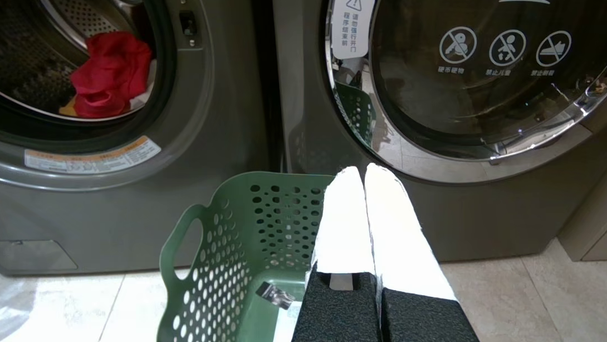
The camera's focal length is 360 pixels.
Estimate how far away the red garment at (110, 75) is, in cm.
72.4
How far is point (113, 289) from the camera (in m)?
0.842
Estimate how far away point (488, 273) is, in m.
0.910
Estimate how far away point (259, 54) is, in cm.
58.4
